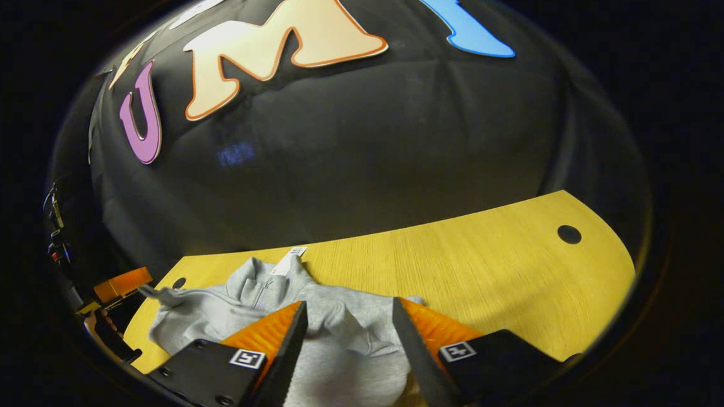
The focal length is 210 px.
Checking: how far is the spot at pixel (431, 192) from my camera right now?
(a) 36.6 cm
(b) 16.9 cm
(c) 7.8 cm
(d) 3.6 cm
(a) 36.6 cm
Estimate the true distance between the yellow wooden table @ (498, 265) and the spot at pixel (431, 192).
(a) 19.5 cm
(b) 35.7 cm
(a) 19.5 cm
Which is more close to camera, the spot at pixel (448, 202) or the yellow wooden table @ (498, 265)?
(a) the yellow wooden table @ (498, 265)
(b) the spot at pixel (448, 202)
(a) the yellow wooden table @ (498, 265)
